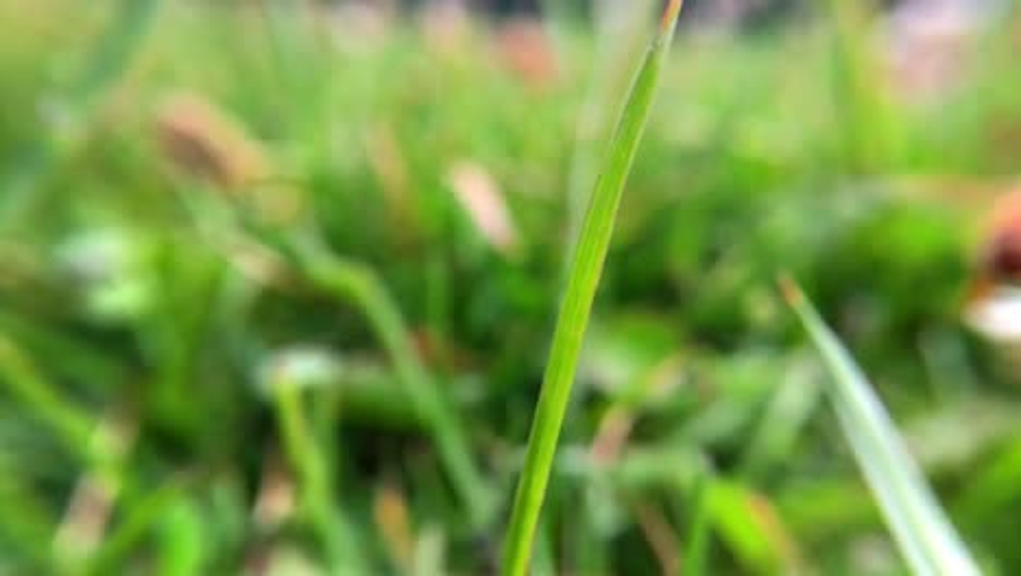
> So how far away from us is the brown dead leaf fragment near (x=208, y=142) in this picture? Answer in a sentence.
The camera sees the brown dead leaf fragment near (x=208, y=142) at a depth of 31 cm.
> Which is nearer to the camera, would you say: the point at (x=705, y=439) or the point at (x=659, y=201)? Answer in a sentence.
Between the point at (x=705, y=439) and the point at (x=659, y=201), the one closer to the camera is the point at (x=705, y=439).
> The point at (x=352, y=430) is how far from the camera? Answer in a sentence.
From the viewpoint of this photo, the point at (x=352, y=430) is 25 cm away.
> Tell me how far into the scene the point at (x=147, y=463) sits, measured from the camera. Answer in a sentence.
The distance between the lens and the point at (x=147, y=463) is 25 cm.
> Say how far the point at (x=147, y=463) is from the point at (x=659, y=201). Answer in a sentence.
The distance separating the point at (x=147, y=463) and the point at (x=659, y=201) is roughly 9 cm.
